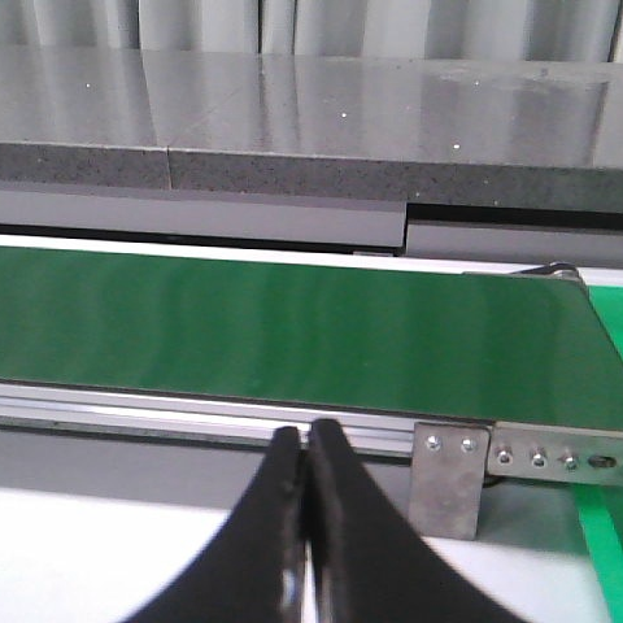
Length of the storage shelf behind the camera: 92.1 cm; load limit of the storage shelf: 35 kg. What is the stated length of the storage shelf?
92.1 cm

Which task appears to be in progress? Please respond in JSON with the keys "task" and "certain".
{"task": "unclear; the gripper is empty and faces a flat green surface with a metal frame", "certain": false}

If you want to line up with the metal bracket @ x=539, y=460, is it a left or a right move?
right

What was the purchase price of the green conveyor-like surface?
The photo cannot show this.

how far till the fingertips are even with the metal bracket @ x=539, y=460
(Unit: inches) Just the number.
5.9

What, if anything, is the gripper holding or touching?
Nothing that can be seen.

